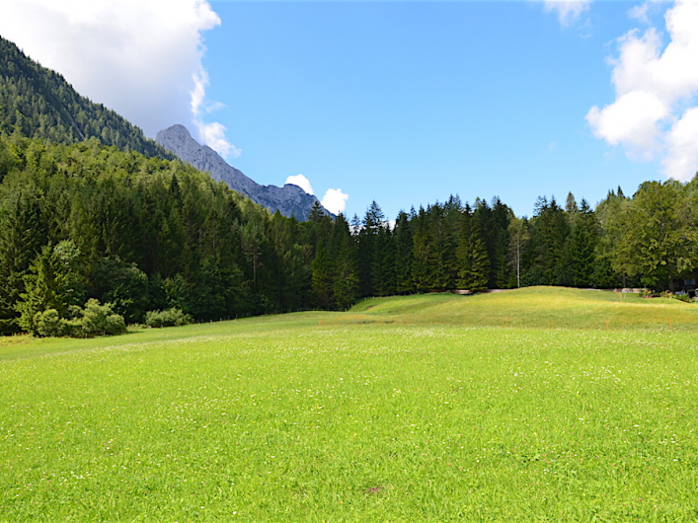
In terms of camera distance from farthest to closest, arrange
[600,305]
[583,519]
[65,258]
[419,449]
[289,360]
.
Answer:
[65,258] > [600,305] > [289,360] > [419,449] > [583,519]

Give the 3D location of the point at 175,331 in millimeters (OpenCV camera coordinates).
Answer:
(-22637, 9118, 52718)

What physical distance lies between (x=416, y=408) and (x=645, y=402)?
24.0ft

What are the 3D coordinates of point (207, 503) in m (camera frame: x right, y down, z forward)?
(-2.99, 5.14, 8.55)

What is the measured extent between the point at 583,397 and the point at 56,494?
15.4 metres

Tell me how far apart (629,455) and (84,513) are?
12.3 metres

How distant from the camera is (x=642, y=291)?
78851 millimetres

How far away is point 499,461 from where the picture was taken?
31.5 ft

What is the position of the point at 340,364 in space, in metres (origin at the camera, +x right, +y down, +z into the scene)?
(-0.45, 5.28, 20.55)

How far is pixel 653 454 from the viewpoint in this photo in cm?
956

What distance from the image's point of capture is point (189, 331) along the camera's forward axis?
5081 centimetres

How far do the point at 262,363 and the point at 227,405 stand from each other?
7180mm

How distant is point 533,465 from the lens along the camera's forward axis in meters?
9.35

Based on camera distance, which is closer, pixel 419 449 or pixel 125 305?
pixel 419 449

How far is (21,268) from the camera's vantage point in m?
58.6

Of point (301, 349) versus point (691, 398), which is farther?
point (301, 349)

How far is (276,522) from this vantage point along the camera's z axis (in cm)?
792

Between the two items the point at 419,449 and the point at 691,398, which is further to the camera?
the point at 691,398

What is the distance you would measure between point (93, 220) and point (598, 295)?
9400cm

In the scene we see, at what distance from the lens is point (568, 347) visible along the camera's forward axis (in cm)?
2278

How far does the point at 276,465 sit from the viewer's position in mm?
9977

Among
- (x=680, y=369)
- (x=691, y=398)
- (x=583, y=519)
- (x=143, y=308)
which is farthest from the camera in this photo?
(x=143, y=308)

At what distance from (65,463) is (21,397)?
941 cm
